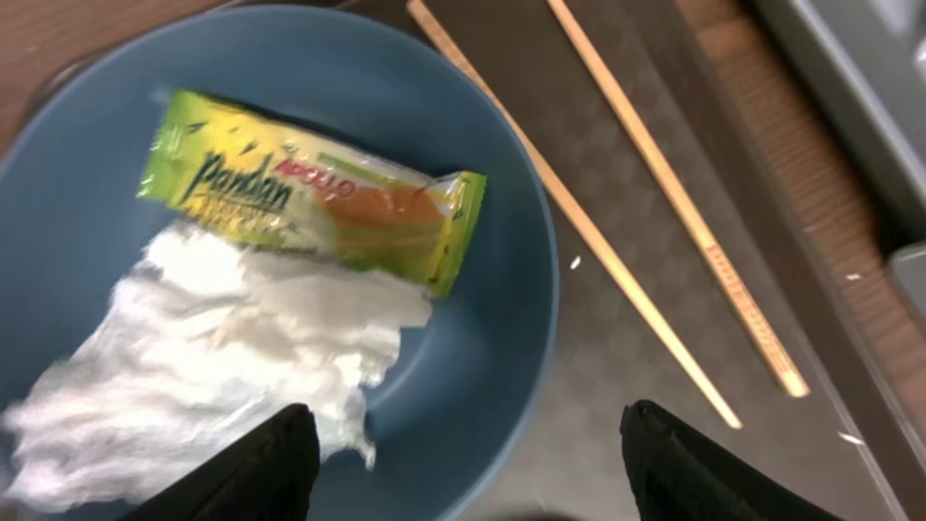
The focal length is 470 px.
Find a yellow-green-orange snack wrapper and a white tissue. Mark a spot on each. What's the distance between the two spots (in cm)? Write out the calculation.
Yellow-green-orange snack wrapper: pixel (287, 190), depth: about 18.4 cm
White tissue: pixel (239, 333), depth: about 17.6 cm
Offset across the image: about 5.7 cm
Depth offset = 18.4 - 17.6 = 0.8 cm
Straight-line distance = sqrt(offset across the image^2 + depth offset^2) = sqrt(5.7^2 + 0.8^2) = 5.8 cm
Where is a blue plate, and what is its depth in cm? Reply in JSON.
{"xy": [307, 62], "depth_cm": 18.5}
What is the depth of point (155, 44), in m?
0.169
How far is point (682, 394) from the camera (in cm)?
19.9
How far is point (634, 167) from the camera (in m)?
0.213
